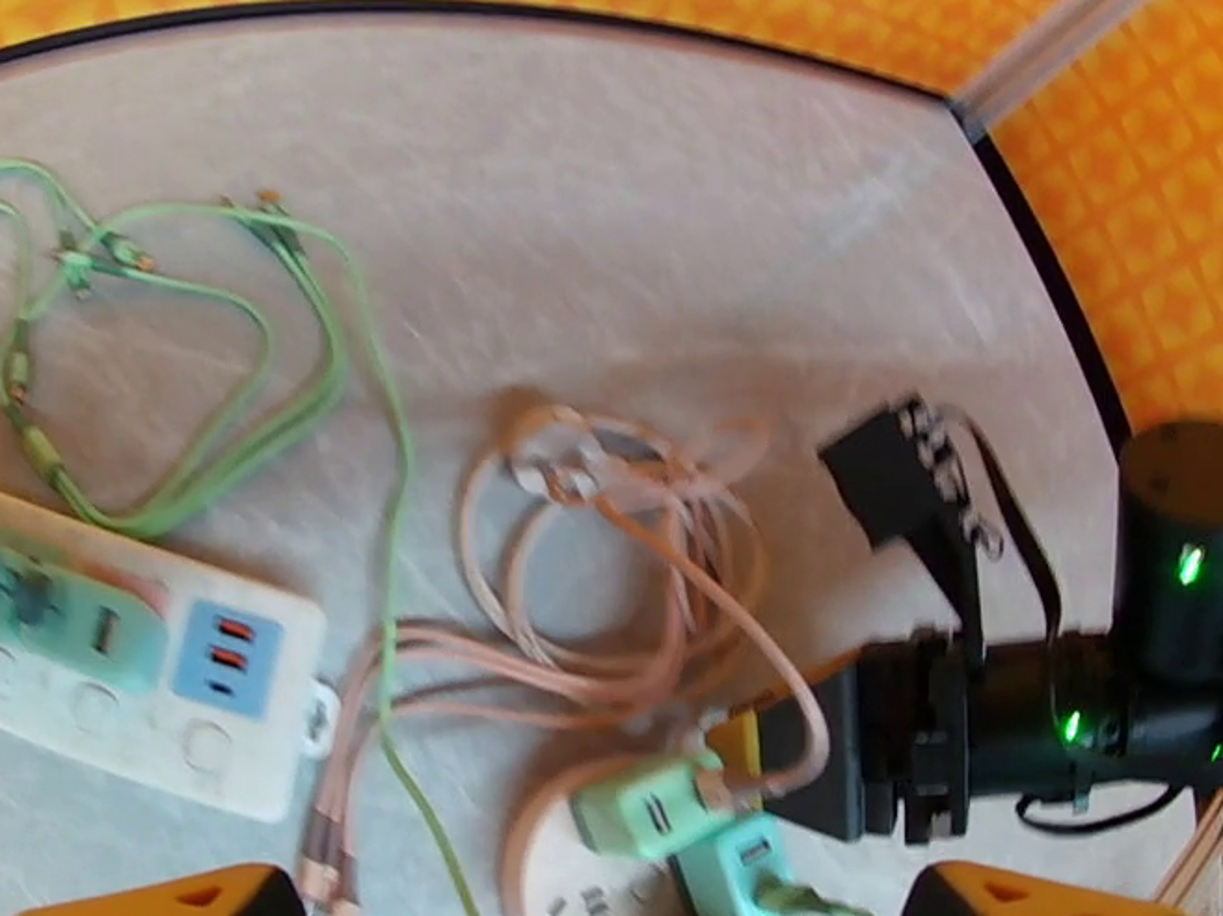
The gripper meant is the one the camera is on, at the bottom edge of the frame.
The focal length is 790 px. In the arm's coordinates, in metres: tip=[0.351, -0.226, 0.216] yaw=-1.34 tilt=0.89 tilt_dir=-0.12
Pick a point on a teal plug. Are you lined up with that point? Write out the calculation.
Teal plug: pixel (728, 864)
Where the gripper would land if lowered vertically: (376, 814)
Offset right in the picture ≈ 0.116 m
Offset up in the picture ≈ -0.016 m
Picture right, in the arm's axes = (cos(yaw), sin(yaw)) = (cos(-1.34), sin(-1.34)) = (0.229, -0.973)
Picture up, in the arm's axes = (-sin(yaw), cos(yaw)) = (0.973, 0.229)
Move = offset right * picture right + offset up * picture up = 0.116 * (0.229, -0.973) + (-0.016) * (0.973, 0.229) = (0.011, -0.117) m
New position = tip + move = (0.351, -0.226) + (0.011, -0.117) = (0.362, -0.343) m
Distance to move = sqrt(0.011^2 + (-0.117)^2) = 0.118 m
Lined up (within 0.02 m)? 0.118 >= 0.02, so no
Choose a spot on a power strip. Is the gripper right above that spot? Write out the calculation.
Power strip: pixel (185, 697)
Where the gripper would land if lowered vertically: (376, 814)
Offset right in the picture ≈ -0.072 m
Offset up in the picture ≈ 0.034 m
Picture right, in the arm's axes = (cos(yaw), sin(yaw)) = (cos(-1.34), sin(-1.34)) = (0.229, -0.973)
Picture up, in the arm's axes = (-sin(yaw), cos(yaw)) = (0.973, 0.229)
Move = offset right * picture right + offset up * picture up = -0.072 * (0.229, -0.973) + 0.034 * (0.973, 0.229) = (0.017, 0.078) m
New position = tip + move = (0.351, -0.226) + (0.017, 0.078) = (0.368, -0.148) m
Distance to move = sqrt(0.017^2 + 0.078^2) = 0.080 m
Lined up (within 0.02 m)? 0.080 >= 0.02, so no
